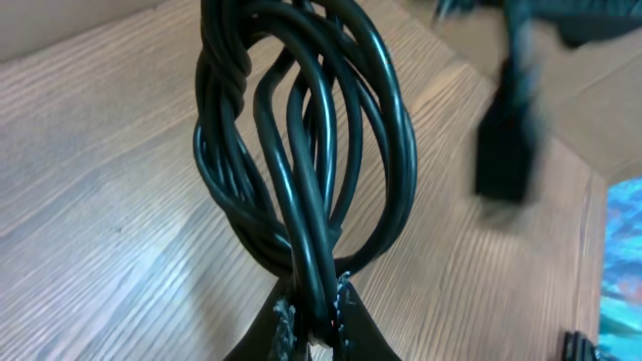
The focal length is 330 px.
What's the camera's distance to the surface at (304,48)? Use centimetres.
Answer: 9.3
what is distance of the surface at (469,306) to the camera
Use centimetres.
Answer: 42.4
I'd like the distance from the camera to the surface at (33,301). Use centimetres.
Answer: 26.8
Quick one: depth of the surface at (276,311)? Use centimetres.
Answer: 7.1
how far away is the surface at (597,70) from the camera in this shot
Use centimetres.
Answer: 58.2
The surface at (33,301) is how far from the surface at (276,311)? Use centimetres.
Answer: 31.1
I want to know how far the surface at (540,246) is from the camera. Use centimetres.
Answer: 52.3
